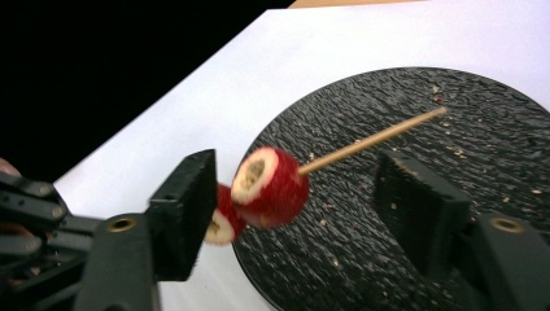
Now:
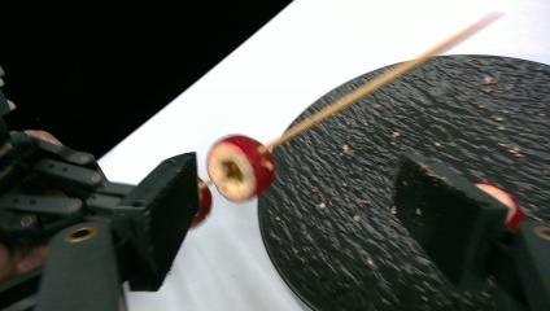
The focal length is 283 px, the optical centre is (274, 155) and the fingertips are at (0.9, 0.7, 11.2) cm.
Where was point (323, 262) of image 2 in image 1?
[292, 266]
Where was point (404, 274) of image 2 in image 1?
[366, 272]
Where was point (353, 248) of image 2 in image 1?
[320, 250]
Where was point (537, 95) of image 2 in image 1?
[475, 103]
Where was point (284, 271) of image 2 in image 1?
[255, 277]
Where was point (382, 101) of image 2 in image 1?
[344, 110]
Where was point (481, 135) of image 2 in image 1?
[432, 140]
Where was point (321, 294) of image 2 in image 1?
[290, 297]
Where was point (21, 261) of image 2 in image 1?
out of view
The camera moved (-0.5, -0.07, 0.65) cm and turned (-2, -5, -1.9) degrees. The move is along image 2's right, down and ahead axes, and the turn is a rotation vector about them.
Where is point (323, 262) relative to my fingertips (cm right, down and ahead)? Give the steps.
In image 1: (292, 266)
Lens distortion: small
Without the rotation = (292, 266) rotated by (2, 5, 1.9) degrees = (313, 257)
Disparity in x = 313 - 323 = -10 px
Pixels from centre = 313 - 274 = 39 px
Depth = (focal length · move right - pixels from centre · move ahead) / disparity = (283 · (-0.5) - 39 · 0.65) / (-10) = (-141.5 - 25.35) / (-10) = -166.85 / (-10) = 16.7 cm
Right of the camera = (x - centre x) · depth / focal length = (323 - 274) · 16.7 / 283 = 2.9 cm
Down from the camera = (y - centre y) · depth / focal length = (262 - 155) · 16.7 / 283 = 6.3 cm
From the fingertips = (right, down, depth) - fingertips = (2.9, 6.3, 16.7) - (0.9, 0.7, 11.2) = (2.0, 5.6, 5.5) cm
If I closed now, would that point be between the fingertips? no
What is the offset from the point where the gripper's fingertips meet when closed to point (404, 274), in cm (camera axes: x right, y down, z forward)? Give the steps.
In image 1: (366, 272)
Lens distortion: small
Without the rotation = (366, 272) rotated by (2, 5, 1.9) degrees = (389, 268)
Disparity in x = 389 - 404 = -15 px
Pixels from centre = 389 - 274 = 115 px
Depth = (focal length · move right - pixels from centre · move ahead) / disparity = (283 · (-0.5) - 115 · 0.65) / (-15) = (-141.5 - 74.75) / (-15) = -216.25 / (-15) = 14.4 cm
Right of the camera = (x - centre x) · depth / focal length = (404 - 274) · 14.4 / 283 = 6.6 cm
Down from the camera = (y - centre y) · depth / focal length = (274 - 155) · 14.4 / 283 = 6.1 cm
From the fingertips = (right, down, depth) - fingertips = (6.6, 6.1, 14.4) - (0.9, 0.7, 11.2) = (5.7, 5.4, 3.2) cm
If I closed now, would that point be between the fingertips? no
